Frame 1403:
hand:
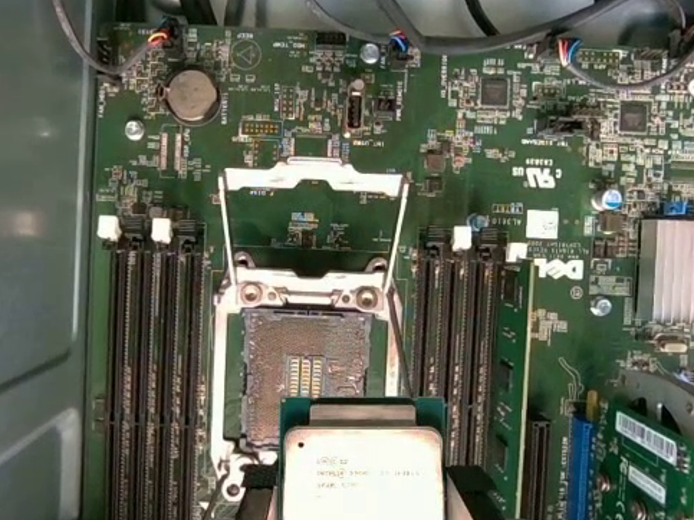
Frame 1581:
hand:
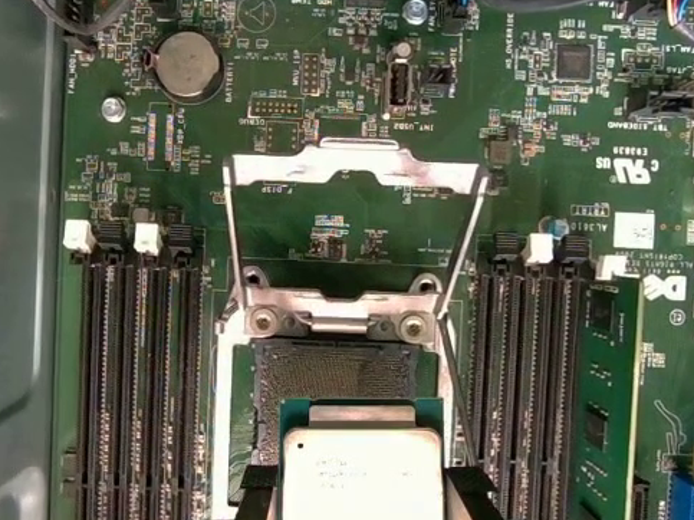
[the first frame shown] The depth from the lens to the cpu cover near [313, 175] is 22 cm.
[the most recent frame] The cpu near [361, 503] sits 13 cm from the camera.
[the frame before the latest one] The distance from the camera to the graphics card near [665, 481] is 18 cm.
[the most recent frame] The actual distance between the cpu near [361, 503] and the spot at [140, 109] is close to 13 cm.
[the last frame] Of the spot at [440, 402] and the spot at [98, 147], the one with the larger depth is the spot at [98, 147].
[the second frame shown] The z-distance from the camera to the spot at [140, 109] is 18 cm.
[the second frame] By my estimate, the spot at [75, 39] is 17 cm from the camera.
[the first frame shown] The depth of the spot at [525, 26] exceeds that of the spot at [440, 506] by 10 cm.
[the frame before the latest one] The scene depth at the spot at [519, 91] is 23 cm.
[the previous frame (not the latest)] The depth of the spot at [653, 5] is 25 cm.
